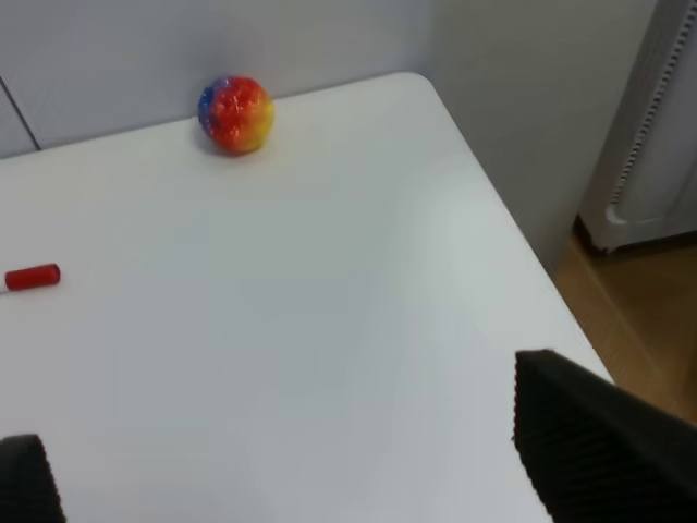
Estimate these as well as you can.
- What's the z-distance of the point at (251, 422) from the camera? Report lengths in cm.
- 43.4 cm
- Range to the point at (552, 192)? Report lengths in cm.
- 95.3 cm
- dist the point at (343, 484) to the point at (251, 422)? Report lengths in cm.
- 7.5 cm
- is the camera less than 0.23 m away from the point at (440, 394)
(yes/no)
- no
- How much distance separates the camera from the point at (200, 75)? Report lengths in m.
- 0.638 m
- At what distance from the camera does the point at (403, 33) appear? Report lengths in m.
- 0.666 m
